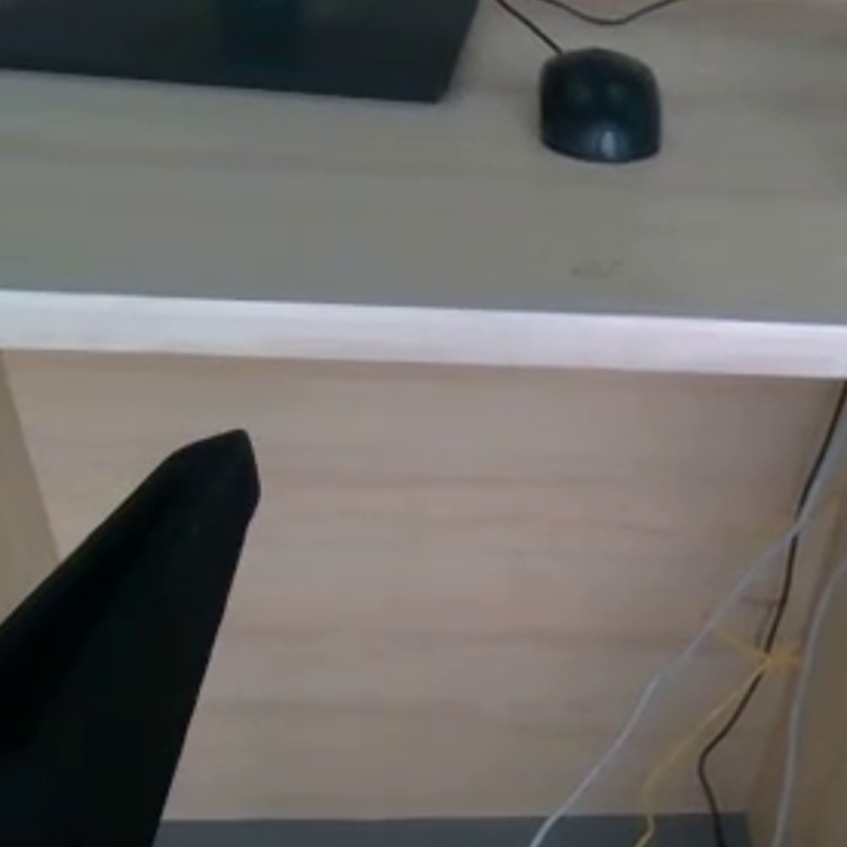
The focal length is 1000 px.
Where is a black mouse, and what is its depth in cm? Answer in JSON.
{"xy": [596, 84], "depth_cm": 40.1}
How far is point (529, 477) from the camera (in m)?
0.889
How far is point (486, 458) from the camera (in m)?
0.874
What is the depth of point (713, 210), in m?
0.367
